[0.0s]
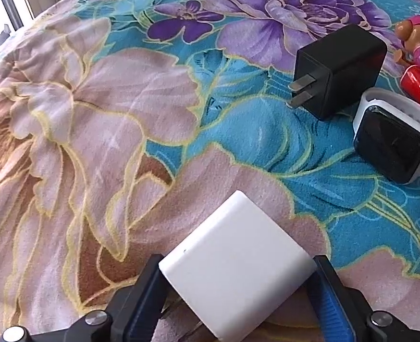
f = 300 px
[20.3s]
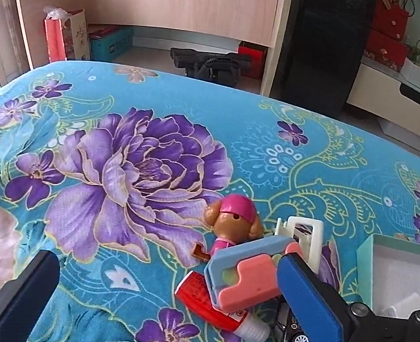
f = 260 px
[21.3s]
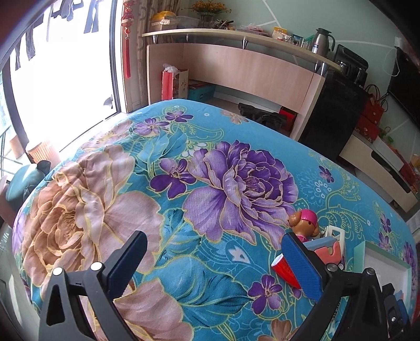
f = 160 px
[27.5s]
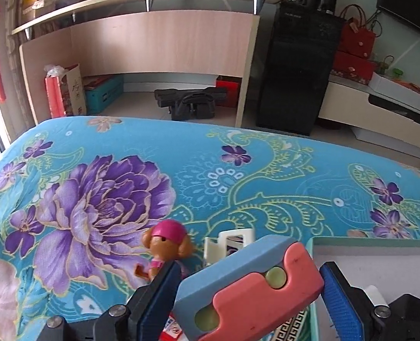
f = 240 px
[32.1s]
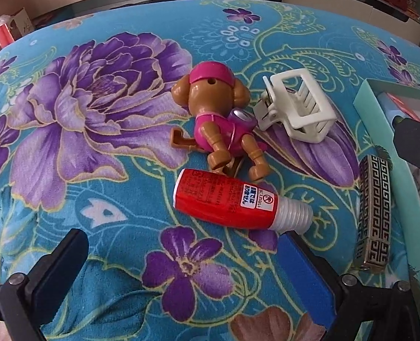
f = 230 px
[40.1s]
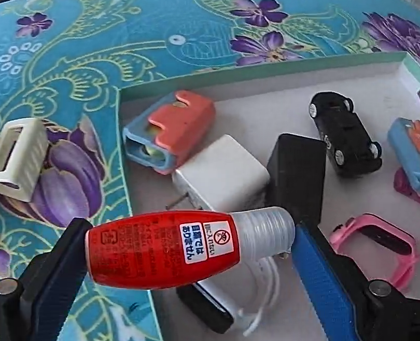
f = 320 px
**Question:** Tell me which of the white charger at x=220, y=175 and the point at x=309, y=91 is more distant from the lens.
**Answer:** the point at x=309, y=91

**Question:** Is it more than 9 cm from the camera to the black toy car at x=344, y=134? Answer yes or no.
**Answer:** yes

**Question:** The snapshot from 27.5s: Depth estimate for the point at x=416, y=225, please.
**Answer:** about 24.4 cm

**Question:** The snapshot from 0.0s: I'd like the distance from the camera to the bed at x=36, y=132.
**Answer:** about 17.0 cm

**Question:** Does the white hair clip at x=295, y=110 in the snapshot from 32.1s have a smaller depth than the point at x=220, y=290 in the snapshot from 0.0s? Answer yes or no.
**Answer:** no

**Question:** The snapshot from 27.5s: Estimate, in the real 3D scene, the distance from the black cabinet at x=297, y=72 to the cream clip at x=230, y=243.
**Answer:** about 111.1 cm

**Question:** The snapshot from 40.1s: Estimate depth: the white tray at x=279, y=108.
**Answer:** about 24.7 cm

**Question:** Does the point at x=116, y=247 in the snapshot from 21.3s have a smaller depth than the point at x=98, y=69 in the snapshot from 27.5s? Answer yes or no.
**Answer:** yes

